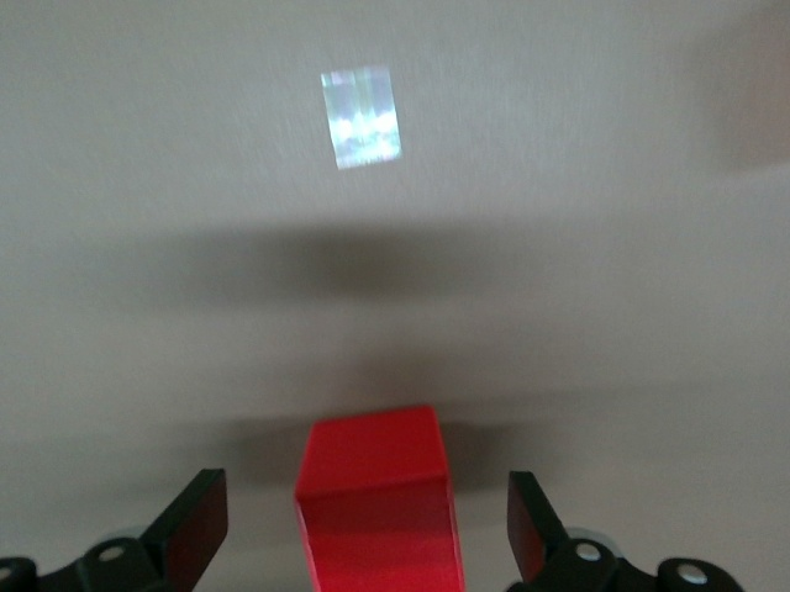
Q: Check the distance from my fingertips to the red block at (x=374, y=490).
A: 0.7in
